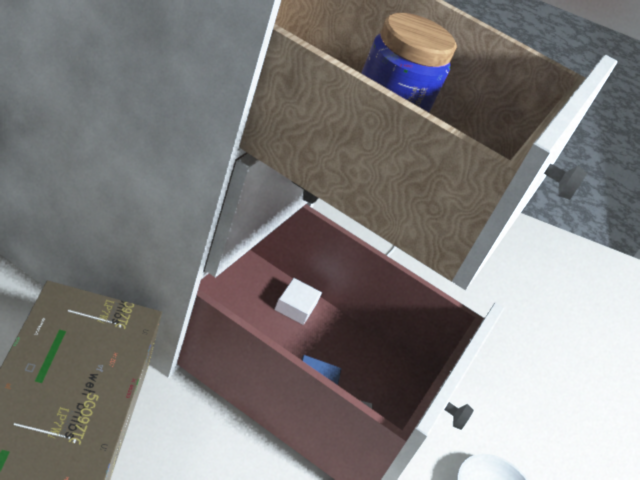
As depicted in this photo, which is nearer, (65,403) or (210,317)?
(65,403)

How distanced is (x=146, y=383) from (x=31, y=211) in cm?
20.9

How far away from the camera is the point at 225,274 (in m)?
0.892

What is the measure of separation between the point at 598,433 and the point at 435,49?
55.3 cm

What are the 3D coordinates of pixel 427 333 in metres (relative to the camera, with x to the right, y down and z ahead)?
(0.122, 0.106, 0.854)

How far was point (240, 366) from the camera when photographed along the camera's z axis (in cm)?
72.9

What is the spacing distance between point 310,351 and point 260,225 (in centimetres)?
19.5

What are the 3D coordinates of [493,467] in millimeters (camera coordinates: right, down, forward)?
(184, 241, 799)

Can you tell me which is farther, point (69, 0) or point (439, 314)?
point (439, 314)

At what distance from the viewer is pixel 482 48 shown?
0.673 metres

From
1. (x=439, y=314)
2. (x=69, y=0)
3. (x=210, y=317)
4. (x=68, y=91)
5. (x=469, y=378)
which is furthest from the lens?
(x=469, y=378)

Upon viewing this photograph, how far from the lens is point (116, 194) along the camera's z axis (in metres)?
0.682

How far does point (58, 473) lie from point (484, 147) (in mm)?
397

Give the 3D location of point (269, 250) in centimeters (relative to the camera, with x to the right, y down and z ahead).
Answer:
(-6.2, 1.3, 92.0)

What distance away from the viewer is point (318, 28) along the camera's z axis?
29.38 inches

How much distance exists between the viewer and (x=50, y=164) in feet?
2.330

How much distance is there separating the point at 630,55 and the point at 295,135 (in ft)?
15.338

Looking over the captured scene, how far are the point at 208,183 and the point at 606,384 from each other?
62.4cm

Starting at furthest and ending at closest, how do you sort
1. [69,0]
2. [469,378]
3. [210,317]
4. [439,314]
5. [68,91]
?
1. [469,378]
2. [439,314]
3. [210,317]
4. [68,91]
5. [69,0]

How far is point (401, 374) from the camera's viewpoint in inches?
33.83

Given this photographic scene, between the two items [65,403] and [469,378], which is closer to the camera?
[65,403]

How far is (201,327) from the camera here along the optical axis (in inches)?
28.79

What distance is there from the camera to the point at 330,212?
41.73 inches
